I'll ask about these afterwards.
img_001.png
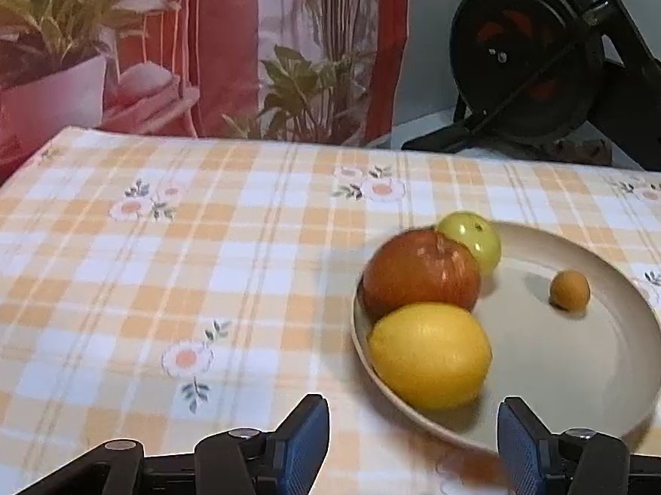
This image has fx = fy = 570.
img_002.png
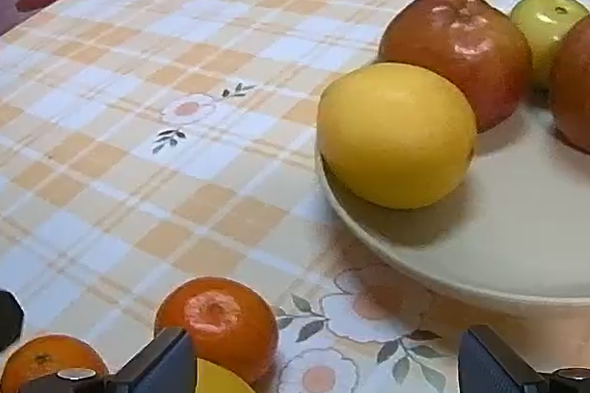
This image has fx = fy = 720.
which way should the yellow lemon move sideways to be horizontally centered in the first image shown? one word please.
Left
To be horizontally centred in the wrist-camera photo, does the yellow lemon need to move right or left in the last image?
Left
